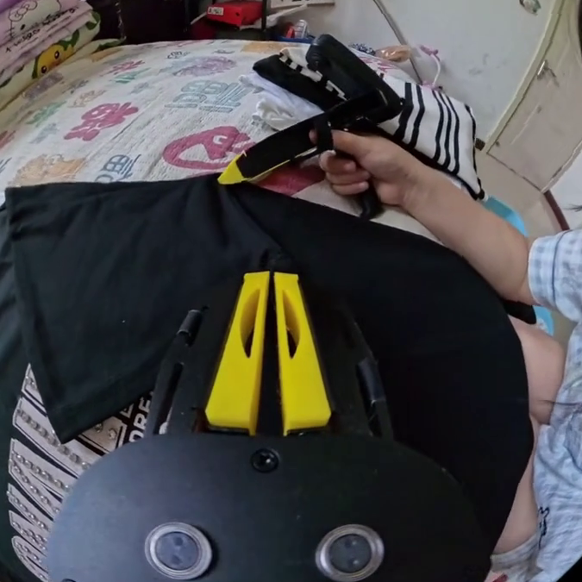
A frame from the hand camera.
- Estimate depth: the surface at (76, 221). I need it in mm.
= 179
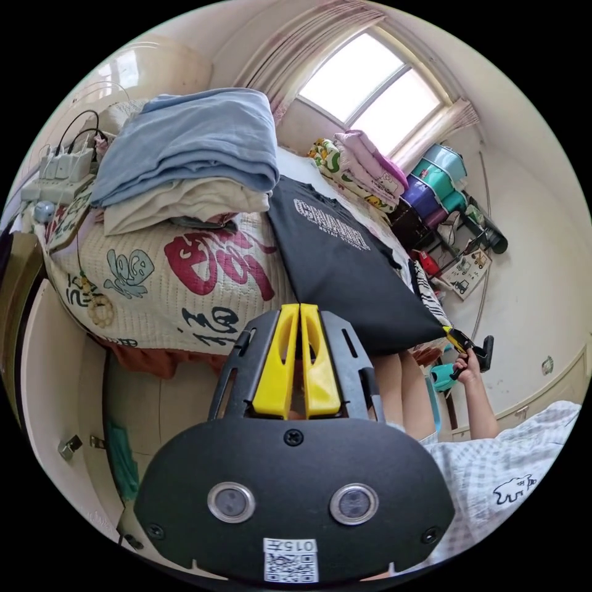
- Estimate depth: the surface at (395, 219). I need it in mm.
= 1681
